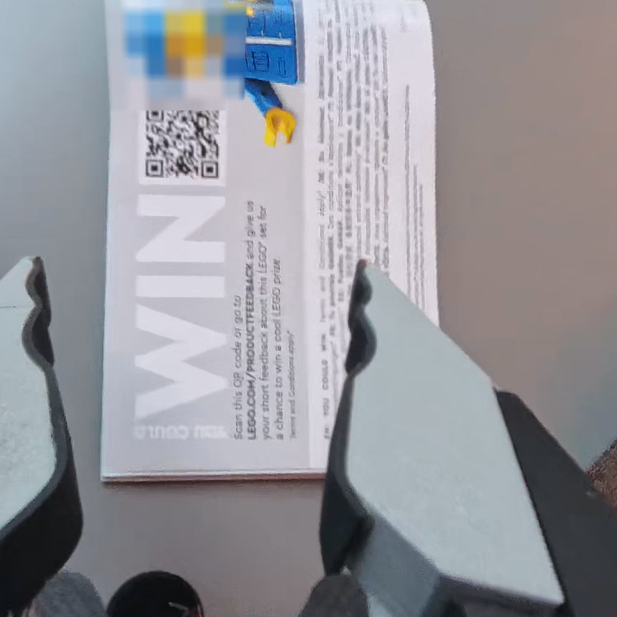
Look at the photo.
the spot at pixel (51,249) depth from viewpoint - 18 cm.
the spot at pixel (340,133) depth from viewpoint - 22 cm.
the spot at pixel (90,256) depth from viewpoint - 18 cm.
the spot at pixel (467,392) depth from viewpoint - 10 cm.
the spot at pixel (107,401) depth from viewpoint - 18 cm.
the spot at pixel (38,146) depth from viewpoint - 18 cm.
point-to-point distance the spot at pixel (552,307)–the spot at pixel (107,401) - 18 cm.
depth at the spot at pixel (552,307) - 24 cm.
